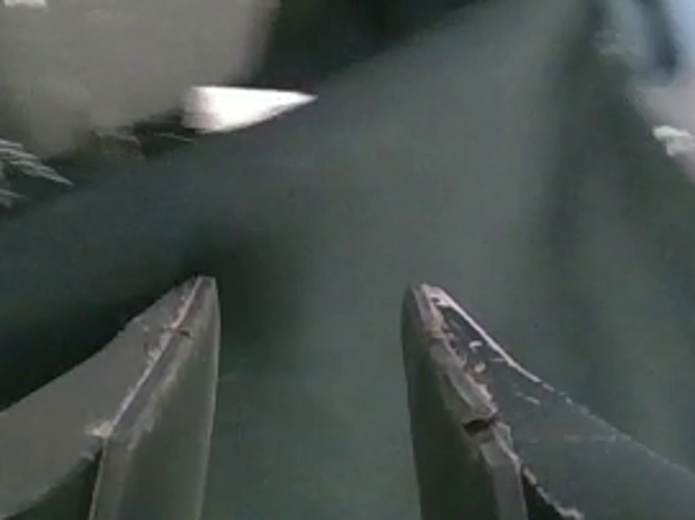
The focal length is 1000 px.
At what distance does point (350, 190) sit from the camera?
0.733 feet

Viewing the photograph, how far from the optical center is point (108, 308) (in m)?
0.179

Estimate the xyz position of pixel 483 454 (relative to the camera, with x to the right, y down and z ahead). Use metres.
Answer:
(0.012, 0.017, 0.090)

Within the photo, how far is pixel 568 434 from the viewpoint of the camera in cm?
9.2

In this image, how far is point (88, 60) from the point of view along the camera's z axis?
19.8 centimetres

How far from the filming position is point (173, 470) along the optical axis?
0.367 feet

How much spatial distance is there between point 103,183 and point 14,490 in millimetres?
113

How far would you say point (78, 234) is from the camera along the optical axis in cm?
17.7

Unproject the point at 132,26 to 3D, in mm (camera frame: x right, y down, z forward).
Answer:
(-45, -49, 207)

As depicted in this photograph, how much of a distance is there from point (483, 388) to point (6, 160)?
0.374 ft

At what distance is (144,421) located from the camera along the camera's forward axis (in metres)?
0.095

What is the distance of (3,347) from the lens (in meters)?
0.166

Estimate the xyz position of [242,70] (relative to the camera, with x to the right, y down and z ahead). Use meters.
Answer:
(-0.024, -0.044, 0.228)

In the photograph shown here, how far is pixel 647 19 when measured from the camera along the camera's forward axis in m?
0.372
